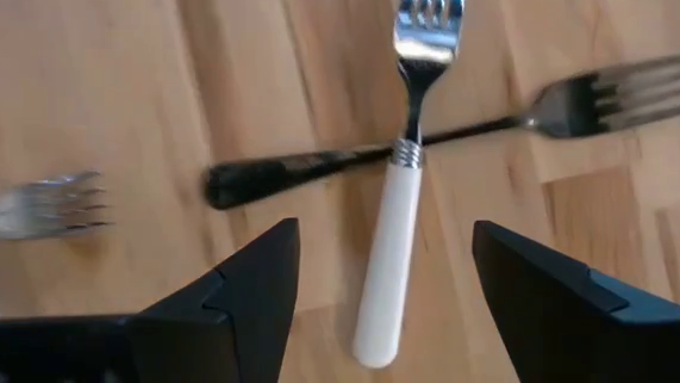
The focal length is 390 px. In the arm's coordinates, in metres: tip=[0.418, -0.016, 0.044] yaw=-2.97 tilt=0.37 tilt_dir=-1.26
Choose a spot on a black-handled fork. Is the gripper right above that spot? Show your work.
Black-handled fork: pixel (612, 98)
Where the gripper would land: (392, 217)
Offset right in the image ~ 0.090 m
Offset up in the image ~ 0.048 m
Image right, in the arm's axes = (cos(yaw), sin(yaw)) = (cos(-2.97), sin(-2.97)) = (-0.985, -0.171)
Image up, in the arm's axes = (-sin(yaw), cos(yaw)) = (0.171, -0.985)
Move = offset right * image right + offset up * image up = 0.090 * (-0.985, -0.171) + 0.048 * (0.171, -0.985) = (-0.080, -0.063) m
New position = tip + move = (0.418, -0.016) + (-0.080, -0.063) = (0.338, -0.079) m
Distance to move = sqrt((-0.080)**2 + (-0.063)**2) = 0.102 m
Lined up (within 0.02 m)? 0.102 >= 0.02, so no
